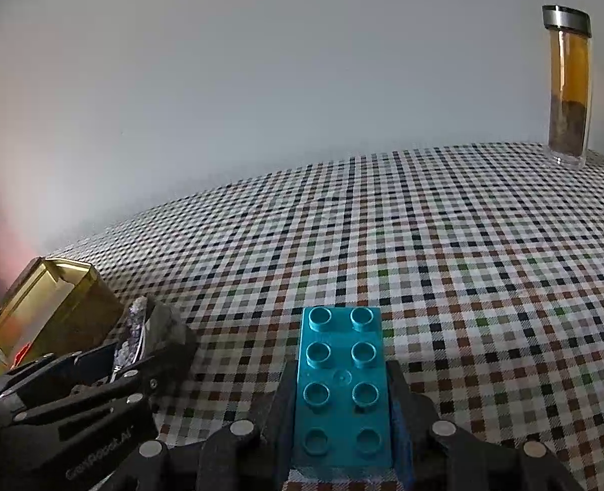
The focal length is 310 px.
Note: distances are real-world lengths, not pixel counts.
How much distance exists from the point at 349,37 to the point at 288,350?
342mm

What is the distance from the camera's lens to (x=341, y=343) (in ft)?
0.325

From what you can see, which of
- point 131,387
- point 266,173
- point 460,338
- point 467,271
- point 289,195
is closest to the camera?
point 131,387

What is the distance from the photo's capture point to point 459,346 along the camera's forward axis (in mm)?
137

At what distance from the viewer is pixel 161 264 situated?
0.287 metres

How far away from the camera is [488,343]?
0.435 ft

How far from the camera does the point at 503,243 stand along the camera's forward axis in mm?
190

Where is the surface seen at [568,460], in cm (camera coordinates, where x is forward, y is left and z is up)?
(6.8, -11.2, -8.8)

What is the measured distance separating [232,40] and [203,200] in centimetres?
21.4

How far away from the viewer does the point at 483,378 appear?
11.8 cm

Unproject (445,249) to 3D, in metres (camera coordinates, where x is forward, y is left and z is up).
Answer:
(0.200, -0.100, -0.001)

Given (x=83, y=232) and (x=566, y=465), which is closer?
(x=566, y=465)

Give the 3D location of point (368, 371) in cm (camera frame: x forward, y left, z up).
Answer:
(9.0, -2.1, -4.0)

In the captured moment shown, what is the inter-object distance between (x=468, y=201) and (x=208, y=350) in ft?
0.793

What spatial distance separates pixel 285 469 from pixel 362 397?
32 millimetres

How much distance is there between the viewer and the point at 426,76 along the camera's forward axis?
31.8cm

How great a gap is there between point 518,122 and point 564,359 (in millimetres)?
359

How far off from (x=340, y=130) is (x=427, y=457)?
37.3cm

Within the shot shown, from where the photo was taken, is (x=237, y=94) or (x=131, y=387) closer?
(x=131, y=387)

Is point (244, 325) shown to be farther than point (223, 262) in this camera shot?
No

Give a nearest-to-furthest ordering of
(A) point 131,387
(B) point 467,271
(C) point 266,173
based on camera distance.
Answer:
(A) point 131,387 → (B) point 467,271 → (C) point 266,173

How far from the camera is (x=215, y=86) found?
351 mm

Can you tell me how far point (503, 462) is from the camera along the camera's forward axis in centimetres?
4.8
